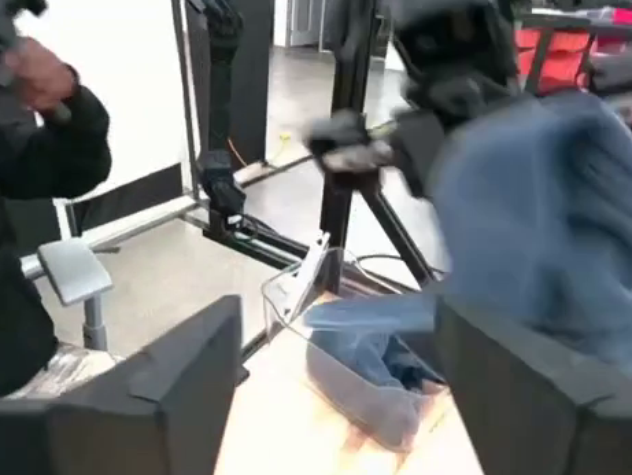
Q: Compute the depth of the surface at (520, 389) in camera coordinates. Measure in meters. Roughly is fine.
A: 0.07 meters.
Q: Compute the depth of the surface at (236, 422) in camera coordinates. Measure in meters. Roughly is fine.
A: 0.51 meters.
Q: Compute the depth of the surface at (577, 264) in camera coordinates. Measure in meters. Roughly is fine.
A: 0.13 meters.
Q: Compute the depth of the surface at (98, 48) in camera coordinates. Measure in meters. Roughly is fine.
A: 2.14 meters.
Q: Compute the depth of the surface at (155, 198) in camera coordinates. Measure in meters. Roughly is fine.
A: 2.84 meters.
